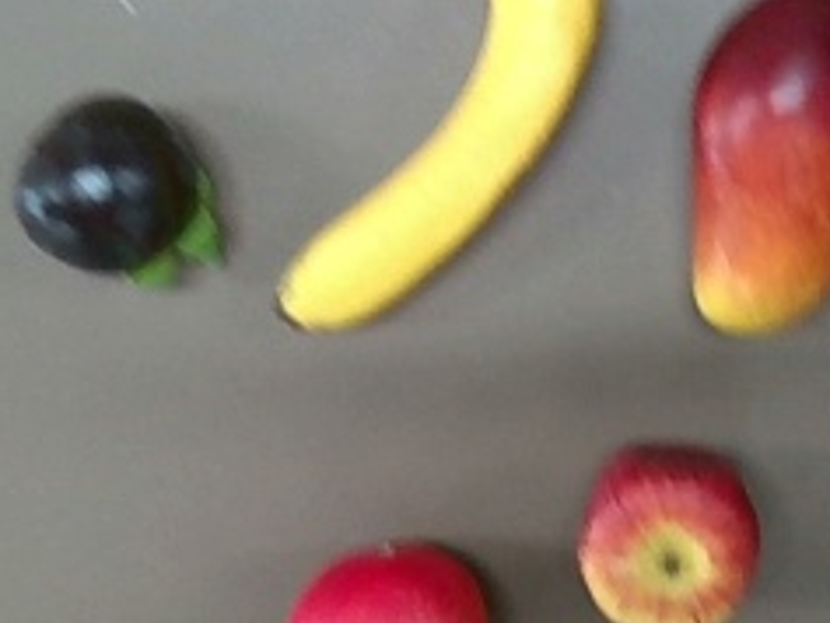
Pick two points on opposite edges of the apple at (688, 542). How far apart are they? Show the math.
Physical size ≈ 6.3 cm
Opposite edges: (579, 542), (758, 542)
Size in the image = 758 - 579 = 179 px
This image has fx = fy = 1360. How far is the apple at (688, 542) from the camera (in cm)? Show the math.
Depth = focal length * physical size / size in the image = 1360 * 6.3 / 179 = 47.9 cm
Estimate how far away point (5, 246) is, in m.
0.513
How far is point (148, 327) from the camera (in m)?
0.521
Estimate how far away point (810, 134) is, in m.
0.439
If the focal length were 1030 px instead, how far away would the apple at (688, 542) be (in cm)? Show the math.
Depth = focal length * physical size / size in the image = 1030 * 6.3 / 179 = 36.3 cm
